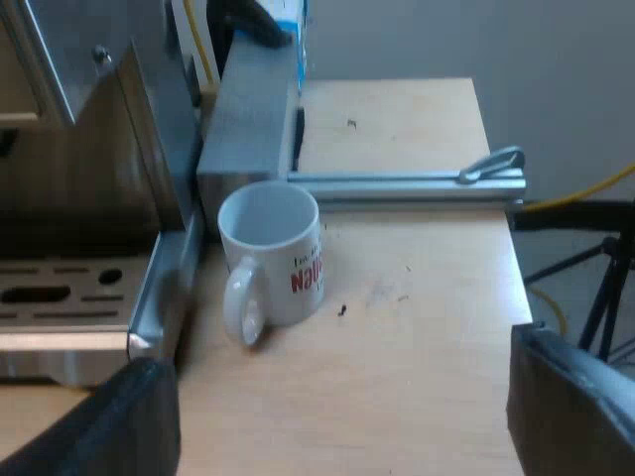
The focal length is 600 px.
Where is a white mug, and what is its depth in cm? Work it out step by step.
Pixel: (270, 218)
Edge pixels: (267, 182), (274, 324)
Span in pixels = √((274 - 267)² + (324 - 182)²) = 142 px
Real span ≈ 12.1 cm
Depth = focal length · real span / span in pixels = 600 · 12.1 / 142 = 51.1 cm
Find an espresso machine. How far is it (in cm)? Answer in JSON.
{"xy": [102, 227], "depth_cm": 53.2}
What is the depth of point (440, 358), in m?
0.488
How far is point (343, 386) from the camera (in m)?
0.473
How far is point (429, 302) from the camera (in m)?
0.530
